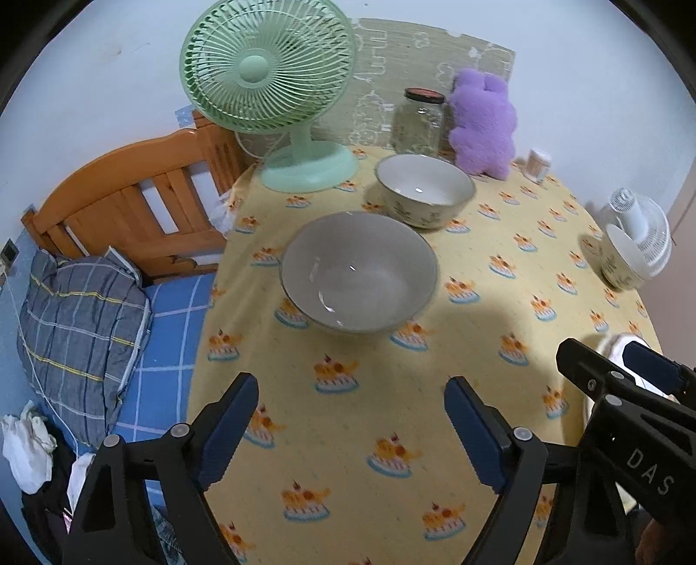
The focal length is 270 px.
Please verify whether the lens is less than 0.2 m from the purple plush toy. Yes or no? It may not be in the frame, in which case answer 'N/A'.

No

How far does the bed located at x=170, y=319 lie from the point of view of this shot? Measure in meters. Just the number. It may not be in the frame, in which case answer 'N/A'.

0.604

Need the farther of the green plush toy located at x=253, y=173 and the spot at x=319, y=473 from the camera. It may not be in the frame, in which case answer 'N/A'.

N/A

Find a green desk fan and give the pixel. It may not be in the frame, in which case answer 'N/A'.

x=270, y=86

